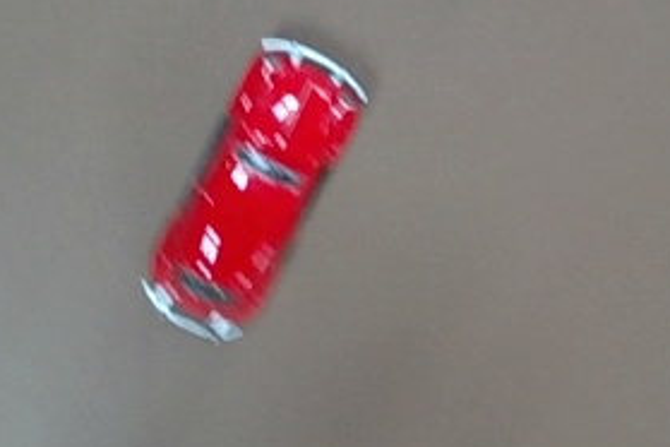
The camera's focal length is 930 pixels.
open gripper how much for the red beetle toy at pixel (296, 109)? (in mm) 42
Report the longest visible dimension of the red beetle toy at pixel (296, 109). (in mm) 121
